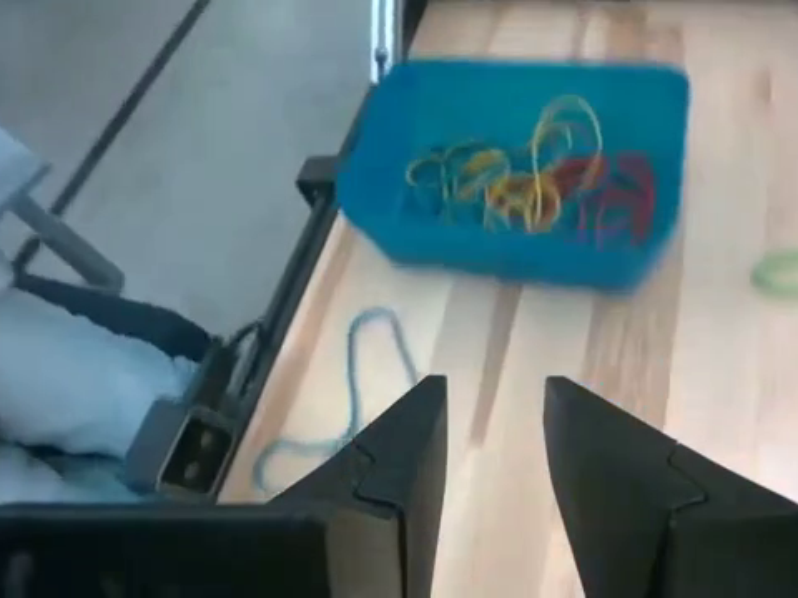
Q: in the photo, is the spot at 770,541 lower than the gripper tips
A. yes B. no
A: A
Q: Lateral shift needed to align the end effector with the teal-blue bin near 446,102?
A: 1.2 cm left
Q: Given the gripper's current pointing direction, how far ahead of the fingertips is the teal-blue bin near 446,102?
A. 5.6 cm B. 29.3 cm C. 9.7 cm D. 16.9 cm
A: B
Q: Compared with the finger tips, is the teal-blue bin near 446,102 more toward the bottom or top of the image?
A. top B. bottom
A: A
